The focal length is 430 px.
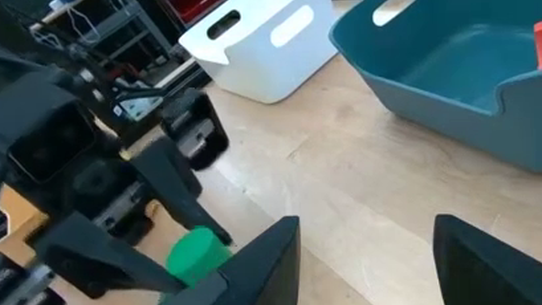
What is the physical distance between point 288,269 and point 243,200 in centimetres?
28.1

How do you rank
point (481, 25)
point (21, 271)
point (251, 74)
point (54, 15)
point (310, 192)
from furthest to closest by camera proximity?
point (54, 15) > point (251, 74) > point (481, 25) > point (310, 192) > point (21, 271)

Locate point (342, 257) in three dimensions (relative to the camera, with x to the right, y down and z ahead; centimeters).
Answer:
(4.4, 6.4, 25.7)

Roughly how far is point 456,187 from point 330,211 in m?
0.09

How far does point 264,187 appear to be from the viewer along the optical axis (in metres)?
0.36

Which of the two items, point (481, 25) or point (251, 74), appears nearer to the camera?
point (481, 25)

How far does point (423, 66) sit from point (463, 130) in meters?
0.12

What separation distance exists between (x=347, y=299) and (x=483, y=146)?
0.12m

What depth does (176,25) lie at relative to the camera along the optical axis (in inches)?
154.25

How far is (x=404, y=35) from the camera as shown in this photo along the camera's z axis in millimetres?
343

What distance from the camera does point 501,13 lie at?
32.4cm

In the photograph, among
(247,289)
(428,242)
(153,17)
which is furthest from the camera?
(153,17)

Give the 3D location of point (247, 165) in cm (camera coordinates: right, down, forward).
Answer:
(-2.1, 1.2, 40.4)

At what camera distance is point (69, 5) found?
3.62 metres

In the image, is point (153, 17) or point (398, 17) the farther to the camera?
point (153, 17)

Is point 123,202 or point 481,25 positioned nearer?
point 123,202

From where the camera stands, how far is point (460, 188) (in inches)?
9.61

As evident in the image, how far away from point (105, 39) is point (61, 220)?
3895 mm

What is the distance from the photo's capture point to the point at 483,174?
0.24m

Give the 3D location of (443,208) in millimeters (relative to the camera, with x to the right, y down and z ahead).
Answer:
(101, 33, 241)

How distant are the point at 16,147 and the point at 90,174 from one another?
0.145 ft

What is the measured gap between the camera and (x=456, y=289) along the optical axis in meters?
0.09

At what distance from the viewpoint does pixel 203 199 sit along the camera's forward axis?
402mm
